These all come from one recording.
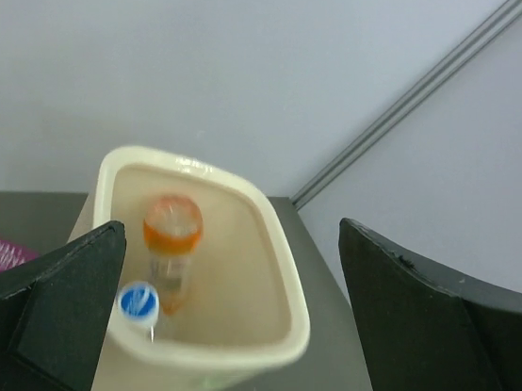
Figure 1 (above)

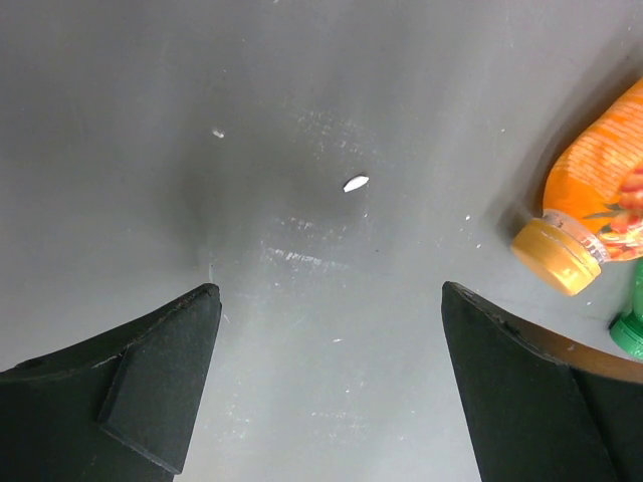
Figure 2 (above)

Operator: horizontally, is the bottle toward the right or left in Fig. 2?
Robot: right
